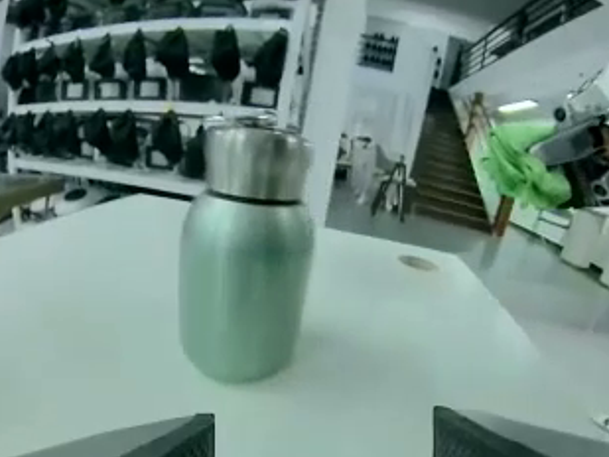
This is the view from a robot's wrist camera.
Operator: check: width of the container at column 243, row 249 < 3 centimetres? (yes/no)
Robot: No
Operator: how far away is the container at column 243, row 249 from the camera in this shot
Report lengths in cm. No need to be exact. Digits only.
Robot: 14
